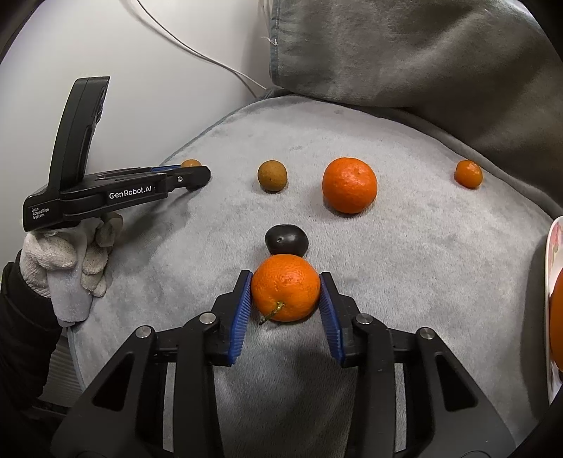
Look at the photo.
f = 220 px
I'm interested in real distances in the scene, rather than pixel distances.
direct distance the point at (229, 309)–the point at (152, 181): 10.4 centimeters
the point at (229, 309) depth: 8.3 centimeters
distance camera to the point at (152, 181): 12.9 centimeters
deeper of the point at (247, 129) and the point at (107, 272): the point at (247, 129)
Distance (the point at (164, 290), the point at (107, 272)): 8.9 centimeters
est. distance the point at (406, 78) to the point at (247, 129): 20.2 centimeters
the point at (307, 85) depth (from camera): 26.2 centimeters
